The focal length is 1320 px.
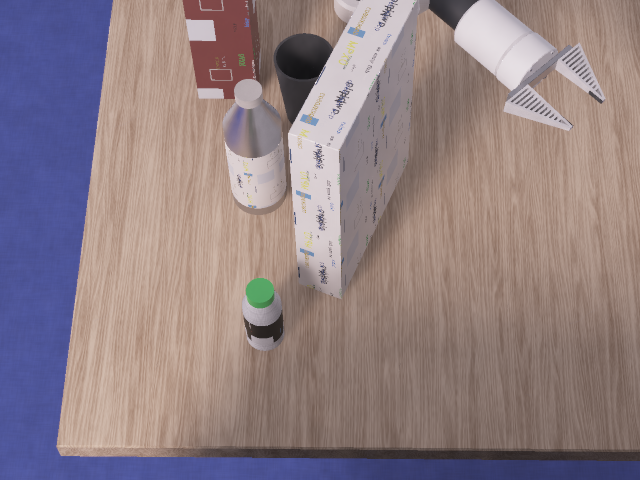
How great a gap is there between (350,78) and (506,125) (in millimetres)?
387

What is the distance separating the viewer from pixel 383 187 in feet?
4.94

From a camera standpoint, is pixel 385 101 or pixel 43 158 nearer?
pixel 385 101

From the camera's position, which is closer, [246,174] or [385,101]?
[385,101]

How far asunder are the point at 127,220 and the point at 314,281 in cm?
24.2

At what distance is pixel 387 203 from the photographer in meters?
1.56

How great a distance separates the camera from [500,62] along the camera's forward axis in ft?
4.56

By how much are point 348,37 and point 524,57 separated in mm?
194

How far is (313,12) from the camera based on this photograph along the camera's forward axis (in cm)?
171.6

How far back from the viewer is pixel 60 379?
235.4 cm

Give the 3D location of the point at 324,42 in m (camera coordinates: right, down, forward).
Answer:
(0.005, -0.232, 1.553)

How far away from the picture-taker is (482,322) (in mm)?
1482

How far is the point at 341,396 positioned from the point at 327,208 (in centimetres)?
22.5

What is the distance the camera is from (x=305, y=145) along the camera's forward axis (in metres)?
1.26

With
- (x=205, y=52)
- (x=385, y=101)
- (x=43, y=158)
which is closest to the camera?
(x=385, y=101)

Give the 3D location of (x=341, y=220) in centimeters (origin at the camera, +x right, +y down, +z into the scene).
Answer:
(2.2, -2.0, 135.8)

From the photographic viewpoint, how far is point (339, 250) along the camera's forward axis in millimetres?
1406
